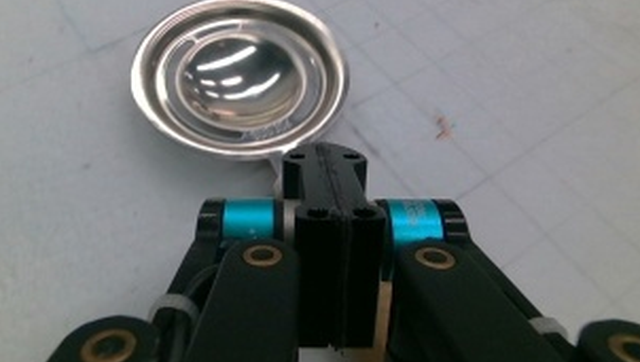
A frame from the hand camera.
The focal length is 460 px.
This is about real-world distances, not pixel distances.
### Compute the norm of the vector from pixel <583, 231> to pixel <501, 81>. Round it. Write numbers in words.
six centimetres

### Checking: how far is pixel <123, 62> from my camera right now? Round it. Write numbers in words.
seventeen centimetres

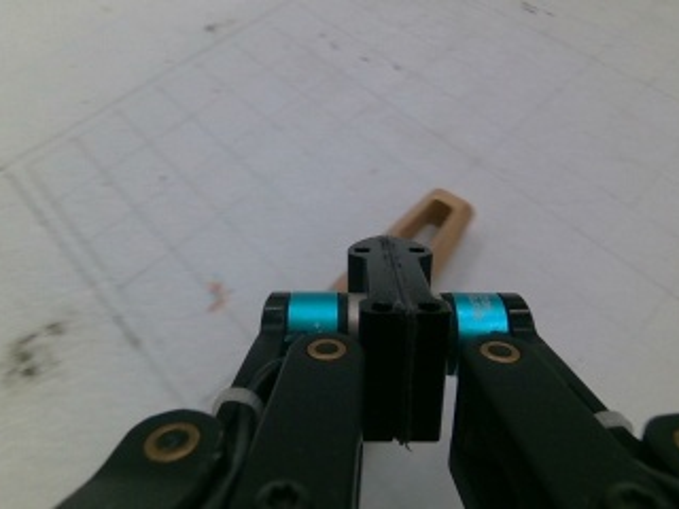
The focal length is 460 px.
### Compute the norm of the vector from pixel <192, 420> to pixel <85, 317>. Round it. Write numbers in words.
ten centimetres

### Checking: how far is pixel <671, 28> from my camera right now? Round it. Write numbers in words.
twenty centimetres

